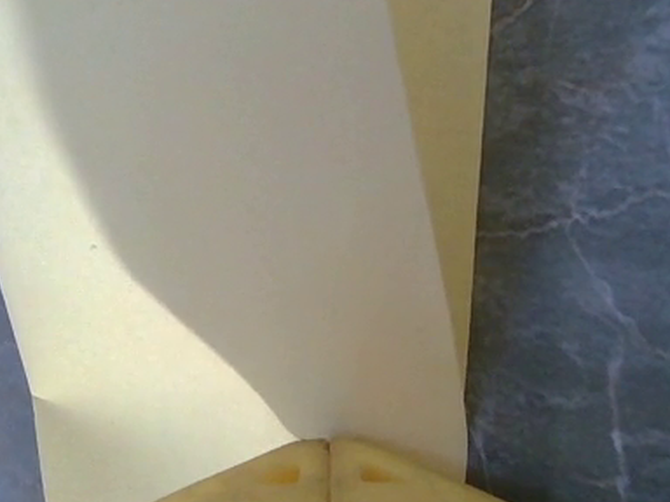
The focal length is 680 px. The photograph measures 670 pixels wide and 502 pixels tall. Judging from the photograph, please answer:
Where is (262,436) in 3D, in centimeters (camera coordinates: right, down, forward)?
(-1.1, 2.8, 10.6)

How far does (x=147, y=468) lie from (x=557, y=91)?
103 mm

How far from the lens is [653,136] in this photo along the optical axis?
6.4cm

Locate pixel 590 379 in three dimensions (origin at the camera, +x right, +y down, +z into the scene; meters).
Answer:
(0.026, 0.013, 0.071)

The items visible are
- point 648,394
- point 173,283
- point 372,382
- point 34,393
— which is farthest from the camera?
point 34,393

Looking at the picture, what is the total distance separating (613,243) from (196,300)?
6.7 centimetres

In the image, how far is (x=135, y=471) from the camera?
13.5cm

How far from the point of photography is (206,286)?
109 mm

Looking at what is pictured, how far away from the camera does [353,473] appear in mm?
80

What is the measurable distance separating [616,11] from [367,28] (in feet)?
0.095

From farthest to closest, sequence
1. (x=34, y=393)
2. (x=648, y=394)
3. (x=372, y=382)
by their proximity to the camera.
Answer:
(x=34, y=393), (x=372, y=382), (x=648, y=394)

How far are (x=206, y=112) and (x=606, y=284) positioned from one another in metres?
0.062

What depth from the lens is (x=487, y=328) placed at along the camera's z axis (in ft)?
0.258

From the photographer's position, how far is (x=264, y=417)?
0.343 feet

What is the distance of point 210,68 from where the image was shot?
0.099 metres

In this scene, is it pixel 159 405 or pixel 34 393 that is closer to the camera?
pixel 159 405

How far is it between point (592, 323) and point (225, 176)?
56 millimetres

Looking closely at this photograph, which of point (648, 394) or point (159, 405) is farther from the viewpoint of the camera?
point (159, 405)

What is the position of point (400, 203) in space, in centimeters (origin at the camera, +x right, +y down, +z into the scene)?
(0.8, -0.6, 8.3)

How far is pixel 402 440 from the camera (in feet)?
0.288

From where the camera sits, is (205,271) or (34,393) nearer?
(205,271)

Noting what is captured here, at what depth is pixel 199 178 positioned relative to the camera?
106 millimetres
